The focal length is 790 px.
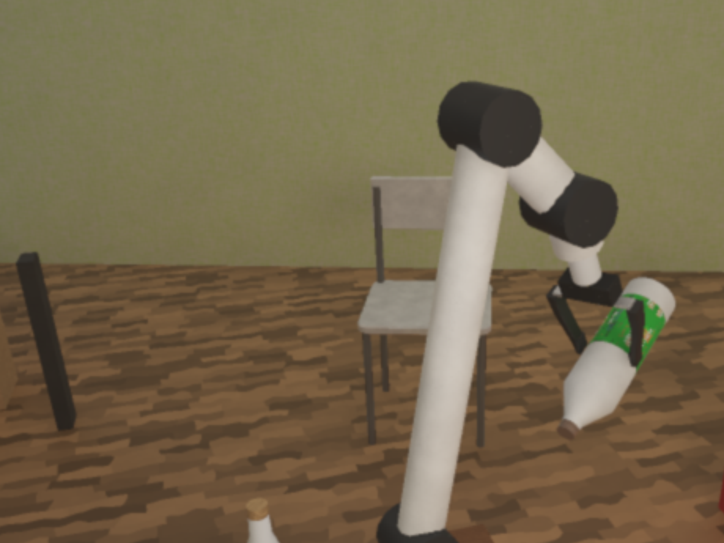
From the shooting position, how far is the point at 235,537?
7.690 ft

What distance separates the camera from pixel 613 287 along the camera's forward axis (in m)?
1.107

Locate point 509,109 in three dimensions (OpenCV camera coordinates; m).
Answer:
(0.176, -0.193, 0.949)

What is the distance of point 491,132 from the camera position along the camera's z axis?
3.113 feet

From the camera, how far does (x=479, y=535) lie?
1369 millimetres

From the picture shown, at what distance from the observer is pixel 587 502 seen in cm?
236.7

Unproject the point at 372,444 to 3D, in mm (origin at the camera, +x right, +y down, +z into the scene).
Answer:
(37, 605, 2758)

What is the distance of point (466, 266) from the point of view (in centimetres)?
101.6

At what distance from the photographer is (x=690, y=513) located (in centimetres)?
227.8

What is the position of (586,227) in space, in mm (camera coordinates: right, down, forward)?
(295, -59, 1026)

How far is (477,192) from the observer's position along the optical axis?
0.991m

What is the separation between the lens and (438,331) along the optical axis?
1.052 m
